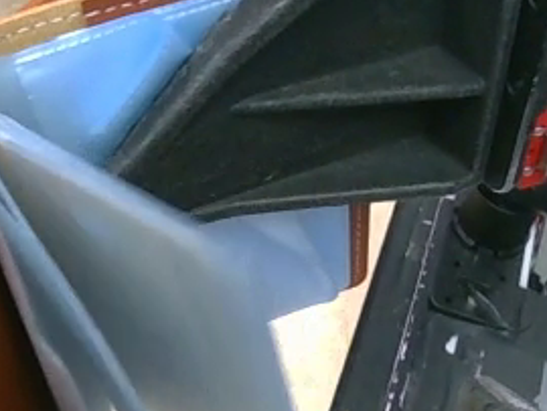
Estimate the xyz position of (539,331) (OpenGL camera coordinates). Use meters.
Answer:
(0.218, -0.103, -0.637)

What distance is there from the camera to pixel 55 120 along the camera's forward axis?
0.135 meters

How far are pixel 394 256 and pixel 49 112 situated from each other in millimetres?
569

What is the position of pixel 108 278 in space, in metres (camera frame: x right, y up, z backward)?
(-0.026, -0.012, -0.125)

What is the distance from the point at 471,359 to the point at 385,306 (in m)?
0.080

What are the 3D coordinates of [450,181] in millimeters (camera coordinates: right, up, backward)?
(36, 5, -163)

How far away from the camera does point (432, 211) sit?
0.719 m

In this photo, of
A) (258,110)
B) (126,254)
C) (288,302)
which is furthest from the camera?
(288,302)

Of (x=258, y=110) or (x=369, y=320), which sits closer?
(x=258, y=110)

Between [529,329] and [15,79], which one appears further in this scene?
[529,329]

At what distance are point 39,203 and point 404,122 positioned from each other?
7.9 cm

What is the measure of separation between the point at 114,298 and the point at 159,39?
0.149 feet

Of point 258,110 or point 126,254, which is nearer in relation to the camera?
point 126,254

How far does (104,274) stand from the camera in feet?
0.411

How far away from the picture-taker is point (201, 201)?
154mm

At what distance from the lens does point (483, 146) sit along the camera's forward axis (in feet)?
0.520

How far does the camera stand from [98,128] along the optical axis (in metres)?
0.140

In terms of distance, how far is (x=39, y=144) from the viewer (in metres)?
0.123

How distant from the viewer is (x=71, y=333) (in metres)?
0.108

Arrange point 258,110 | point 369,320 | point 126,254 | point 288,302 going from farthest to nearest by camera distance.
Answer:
1. point 369,320
2. point 288,302
3. point 258,110
4. point 126,254

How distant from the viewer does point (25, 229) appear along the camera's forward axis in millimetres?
111

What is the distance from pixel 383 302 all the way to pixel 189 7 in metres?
0.532
